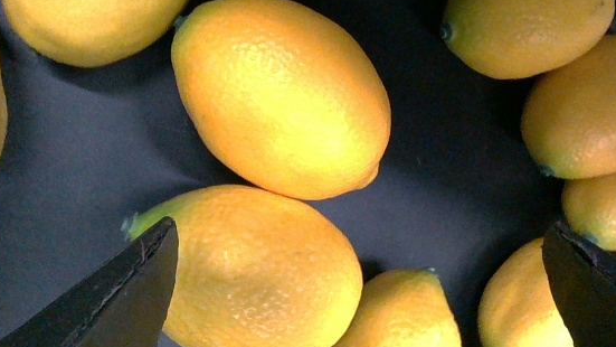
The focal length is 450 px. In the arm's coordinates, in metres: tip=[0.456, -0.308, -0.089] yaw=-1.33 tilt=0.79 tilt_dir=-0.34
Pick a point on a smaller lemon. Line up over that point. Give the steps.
Smaller lemon: pixel (530, 9)
Spot straight below the gripper: (270, 220)
Offset right in the image ≈ 0.108 m
Offset up in the image ≈ 0.087 m
Image right, in the arm's axes = (cos(yaw), sin(yaw)) = (cos(-1.33), sin(-1.33)) = (0.238, -0.971)
Image up, in the arm's axes = (-sin(yaw), cos(yaw)) = (0.971, 0.238)
Move = offset right · image right + offset up · image up = 0.108 · (0.238, -0.971) + 0.087 · (0.971, 0.238) = (0.110, -0.084) m
Target = tip + move = (0.456, -0.308) + (0.110, -0.084) = (0.566, -0.392) m
Length of the move = √(0.110² + (-0.084)²) = 0.138 m
Lined up before the move (within 0.02 m)? 0.138 ≥ 0.02, so no
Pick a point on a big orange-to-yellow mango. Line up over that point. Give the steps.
Big orange-to-yellow mango: pixel (280, 97)
Spot straight below the gripper: (270, 220)
Offset right in the image ≈ -0.003 m
Offset up in the image ≈ 0.038 m
Image right, in the arm's axes = (cos(yaw), sin(yaw)) = (cos(-1.33), sin(-1.33)) = (0.238, -0.971)
Image up, in the arm's axes = (-sin(yaw), cos(yaw)) = (0.971, 0.238)
Move = offset right · image right + offset up · image up = -0.003 · (0.238, -0.971) + 0.038 · (0.971, 0.238) = (0.036, 0.012) m
Target = tip + move = (0.456, -0.308) + (0.036, 0.012) = (0.492, -0.296) m
Length of the move = √(0.036² + 0.012²) = 0.038 m
Lined up before the move (within 0.02 m)? 0.038 ≥ 0.02, so no
